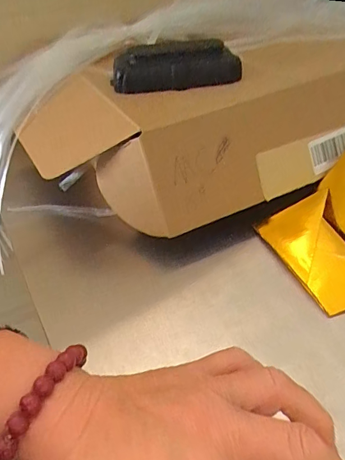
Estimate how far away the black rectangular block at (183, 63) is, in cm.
36.0
